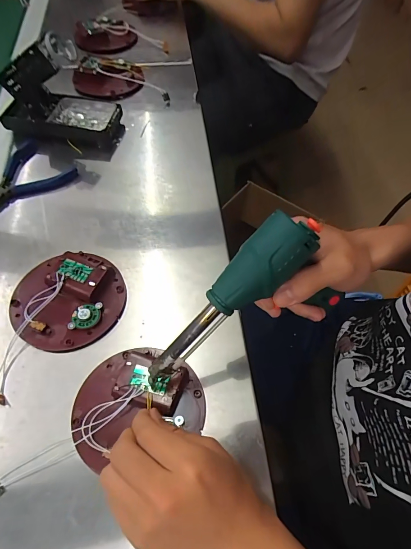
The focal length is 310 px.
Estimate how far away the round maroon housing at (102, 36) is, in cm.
63.3
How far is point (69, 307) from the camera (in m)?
0.336
